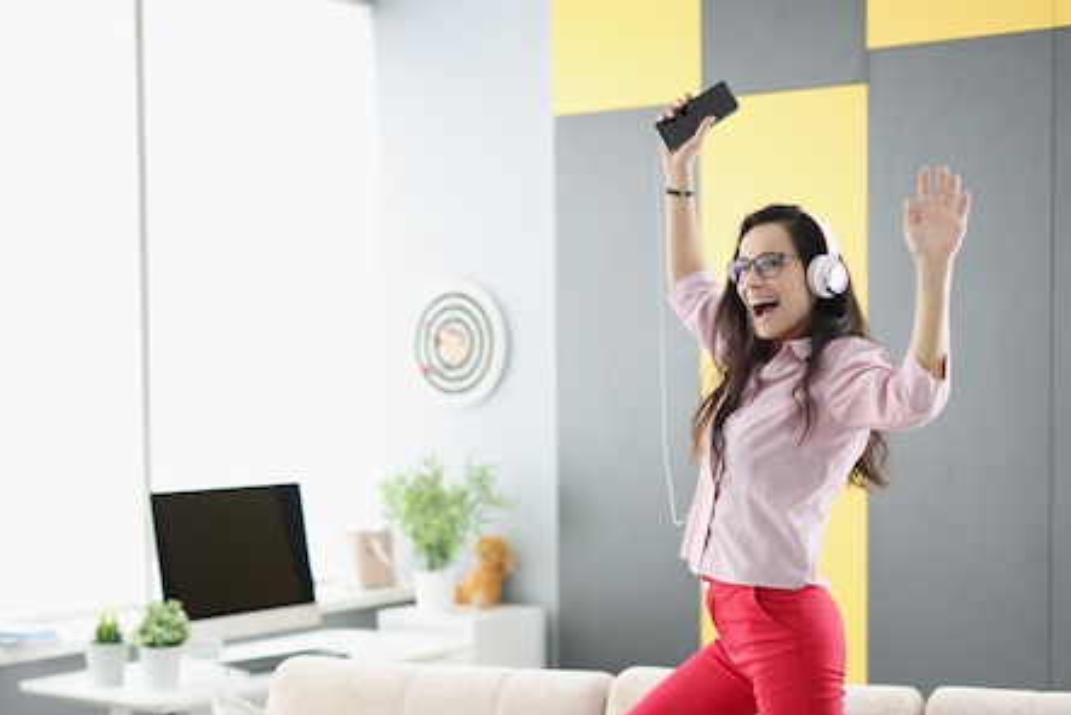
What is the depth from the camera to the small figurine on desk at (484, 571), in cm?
553.1
